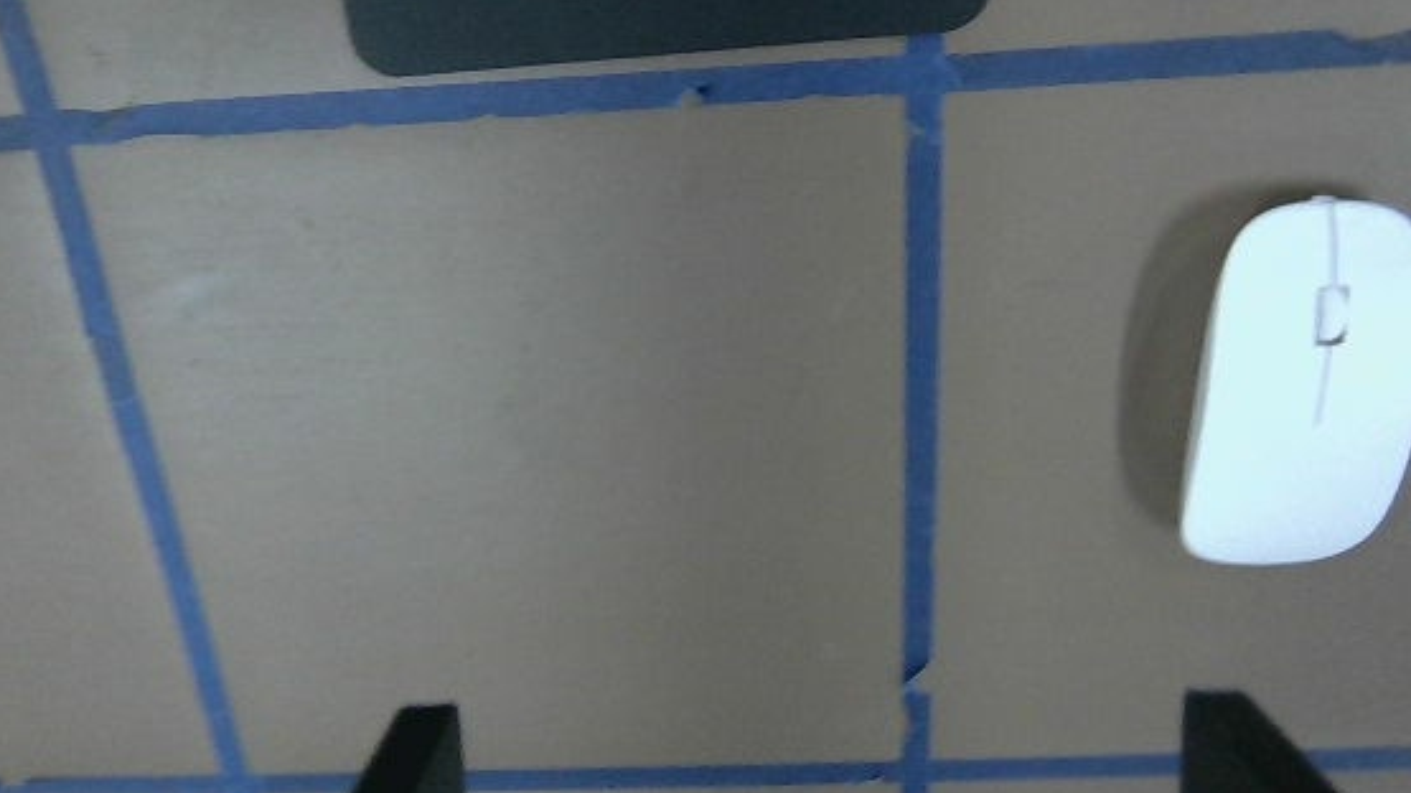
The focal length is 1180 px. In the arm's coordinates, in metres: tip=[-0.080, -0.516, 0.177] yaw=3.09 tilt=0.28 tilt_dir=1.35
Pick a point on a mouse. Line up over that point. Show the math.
Mouse: pixel (1310, 382)
Going straight down, the gripper lands at: (800, 274)
Error right in the picture: about 0.136 m
Error up in the picture: about -0.025 m
Picture right, in the arm's axes = (cos(yaw), sin(yaw)) = (cos(3.09), sin(3.09)) = (-0.999, 0.052)
Picture up, in the arm's axes = (-sin(yaw), cos(yaw)) = (-0.052, -0.999)
Move = error right * picture right + error up * picture up = 0.136 * (-0.999, 0.052) + (-0.025) * (-0.052, -0.999) = (-0.135, 0.032) m
Target = tip + move = (-0.080, -0.516) + (-0.135, 0.032) = (-0.215, -0.484) m
Distance to move = sqrt((-0.135)^2 + 0.032^2) = 0.139 m
Lined up to begin with (within 0.02 m)? 0.139 >= 0.02, so no
